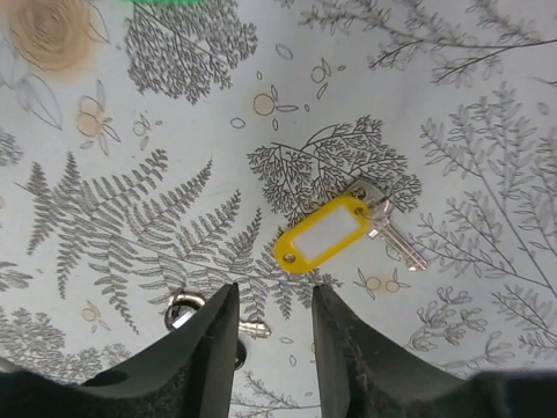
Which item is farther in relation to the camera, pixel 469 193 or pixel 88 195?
pixel 88 195

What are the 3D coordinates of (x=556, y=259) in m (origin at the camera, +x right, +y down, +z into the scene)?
(0.123, 0.023, 0.198)

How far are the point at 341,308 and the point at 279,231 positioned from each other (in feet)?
0.310

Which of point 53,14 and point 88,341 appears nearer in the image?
point 53,14

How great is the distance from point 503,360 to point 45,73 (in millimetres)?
251

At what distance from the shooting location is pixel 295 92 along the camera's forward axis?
0.192 metres

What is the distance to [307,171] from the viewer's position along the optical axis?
20.1 centimetres

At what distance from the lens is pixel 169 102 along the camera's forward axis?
0.654ft

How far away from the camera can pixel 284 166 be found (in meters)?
0.201

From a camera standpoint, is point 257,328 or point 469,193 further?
point 257,328

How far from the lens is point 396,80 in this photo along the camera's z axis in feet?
0.609

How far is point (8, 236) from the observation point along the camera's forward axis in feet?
0.750

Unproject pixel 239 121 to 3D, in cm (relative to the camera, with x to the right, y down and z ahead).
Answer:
(-1.7, -3.8, 19.8)

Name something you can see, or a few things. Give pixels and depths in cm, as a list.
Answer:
- silver key (396, 237): 20.4 cm
- yellow key tag (327, 233): 20.6 cm

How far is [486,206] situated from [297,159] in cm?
8.4

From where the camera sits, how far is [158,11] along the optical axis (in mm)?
189

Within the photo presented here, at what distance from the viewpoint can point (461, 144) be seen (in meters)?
0.189

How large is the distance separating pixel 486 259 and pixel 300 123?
0.103 m
